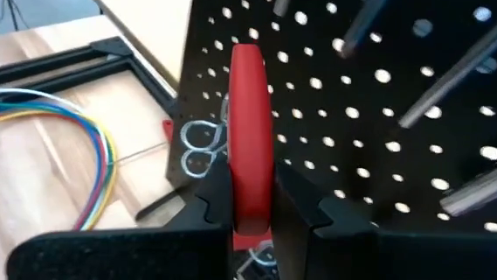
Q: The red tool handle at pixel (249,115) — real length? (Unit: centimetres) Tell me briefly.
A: The overall length of the red tool handle at pixel (249,115) works out to 7.1 cm.
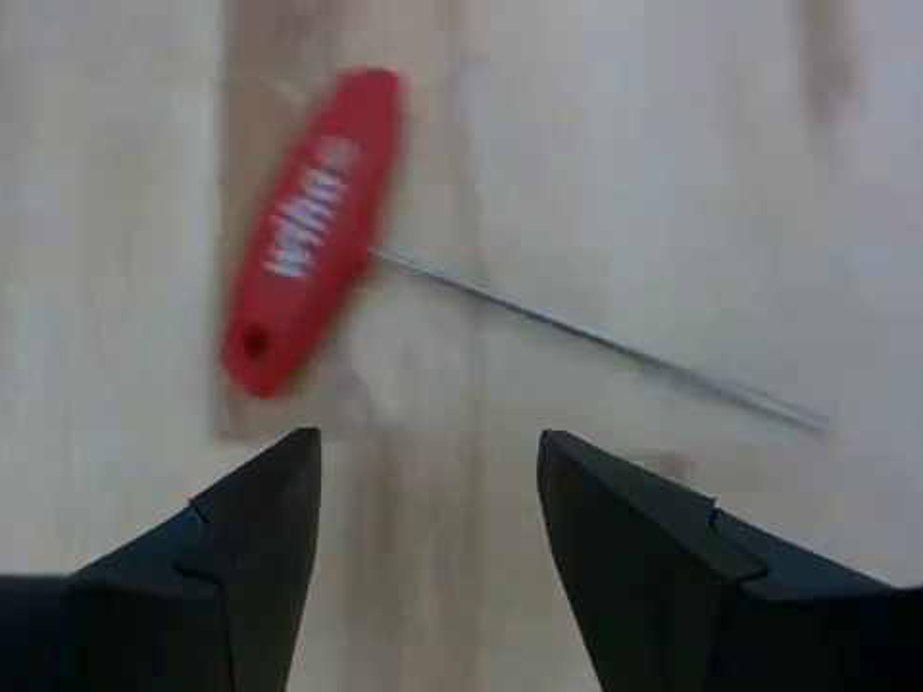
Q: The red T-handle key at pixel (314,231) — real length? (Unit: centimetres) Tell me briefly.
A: The overall length of the red T-handle key at pixel (314,231) works out to 7.8 cm.
